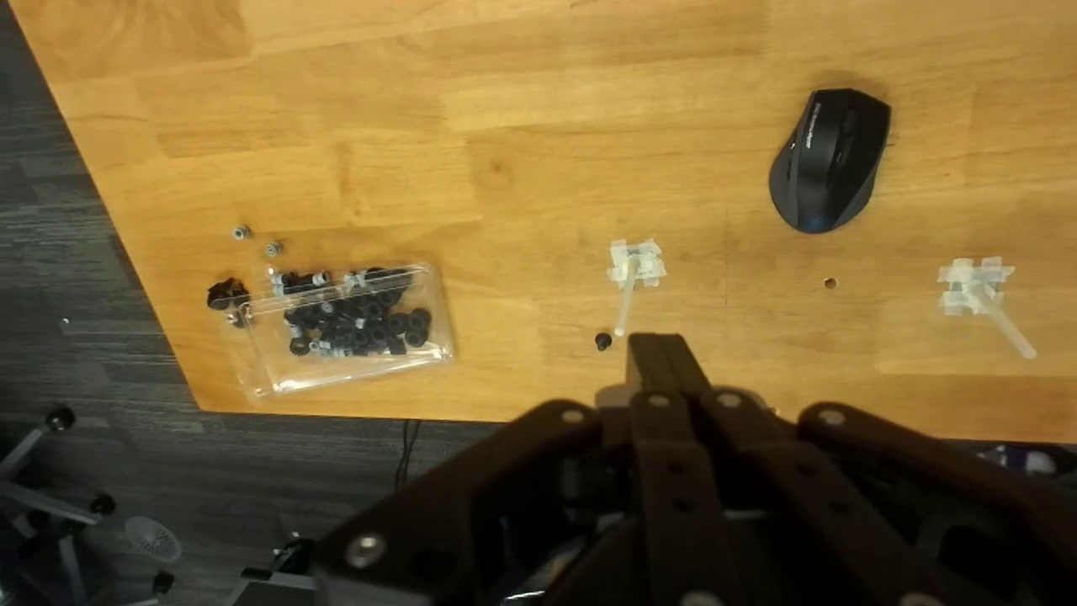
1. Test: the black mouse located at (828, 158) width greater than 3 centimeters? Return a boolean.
True
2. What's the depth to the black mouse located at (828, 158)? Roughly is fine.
42 centimeters
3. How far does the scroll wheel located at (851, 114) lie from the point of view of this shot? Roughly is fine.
41 centimeters
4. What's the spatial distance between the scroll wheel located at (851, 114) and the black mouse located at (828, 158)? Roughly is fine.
3 centimeters
